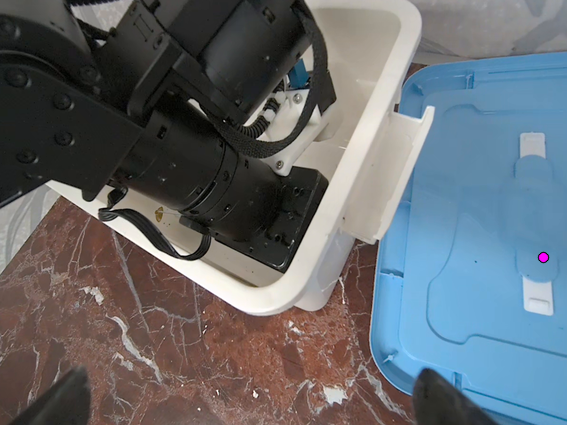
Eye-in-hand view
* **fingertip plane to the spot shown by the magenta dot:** 15.9 cm
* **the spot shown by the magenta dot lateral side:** right
